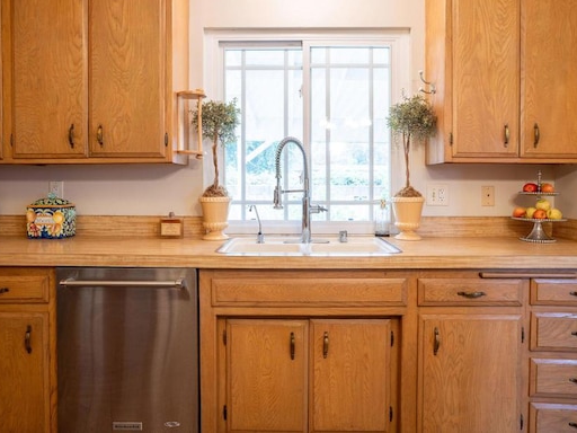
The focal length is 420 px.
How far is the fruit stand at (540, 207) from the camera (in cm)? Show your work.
Opposite edges: (538, 170), (538, 243)
True size: about 35.7 cm
Apparent size = 243 - 170 = 73 px
Distance from the camera = focal length * true size / apparent size = 420 * 35.7 / 73 = 205.4 cm
